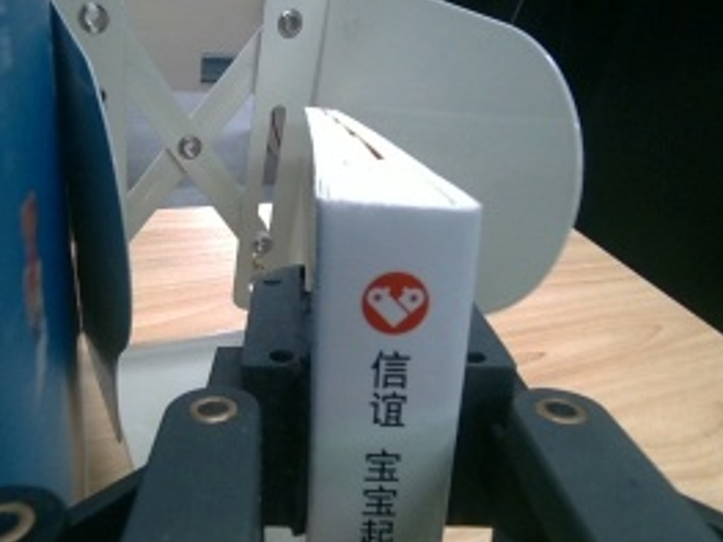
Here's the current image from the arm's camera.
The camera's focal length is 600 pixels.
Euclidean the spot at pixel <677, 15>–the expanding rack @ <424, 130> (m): 1.239
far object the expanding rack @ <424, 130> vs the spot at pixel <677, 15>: spot at pixel <677, 15>
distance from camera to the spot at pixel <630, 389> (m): 0.330
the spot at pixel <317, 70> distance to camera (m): 0.215
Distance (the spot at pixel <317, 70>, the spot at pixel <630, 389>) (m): 0.236
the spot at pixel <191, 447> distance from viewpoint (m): 0.063
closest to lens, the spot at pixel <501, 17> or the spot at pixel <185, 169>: spot at pixel <185, 169>
